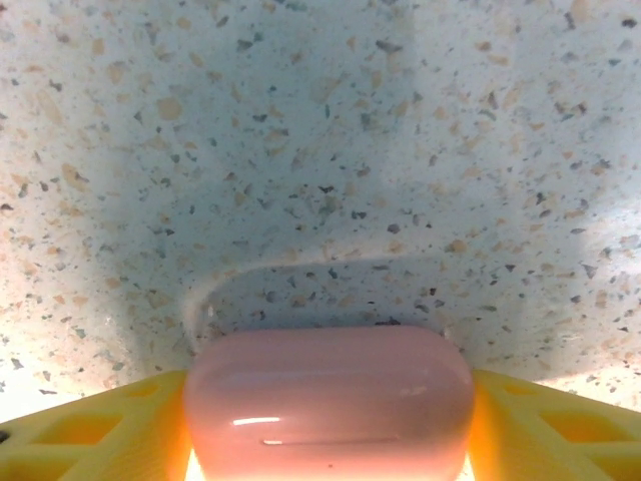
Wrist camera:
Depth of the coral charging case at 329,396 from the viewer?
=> ~7.5 centimeters.
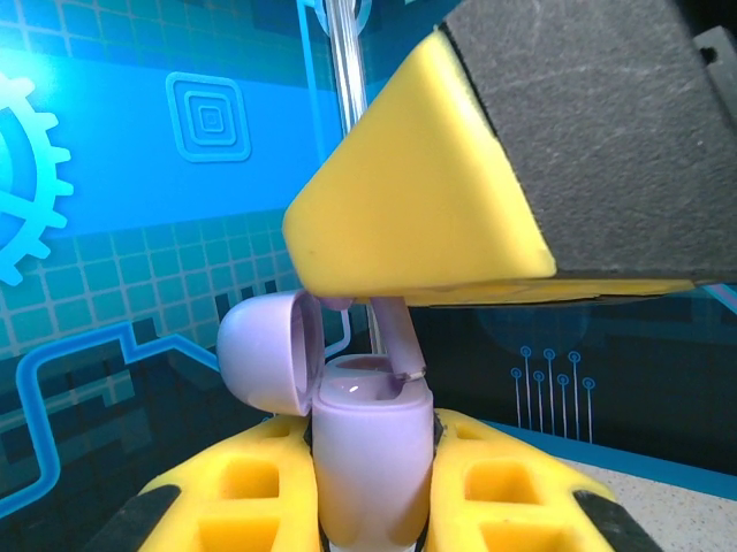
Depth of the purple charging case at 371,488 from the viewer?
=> ~6.6 centimeters.
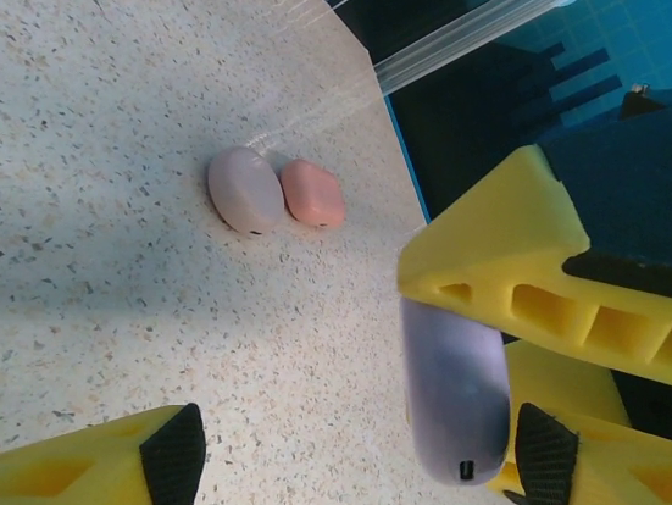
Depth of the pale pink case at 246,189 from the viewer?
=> ~24.5 centimeters.
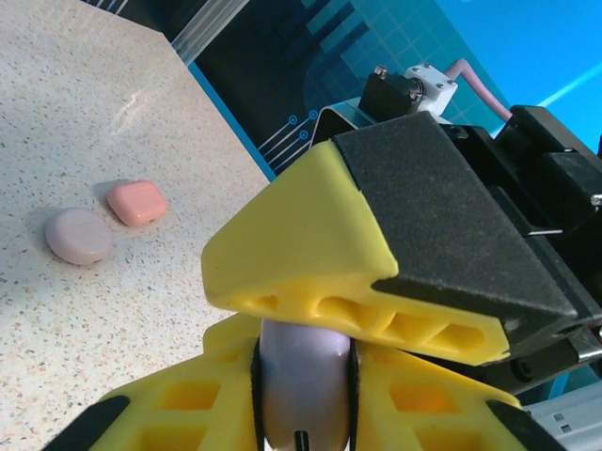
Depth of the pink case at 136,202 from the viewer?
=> ~35.2 centimeters.
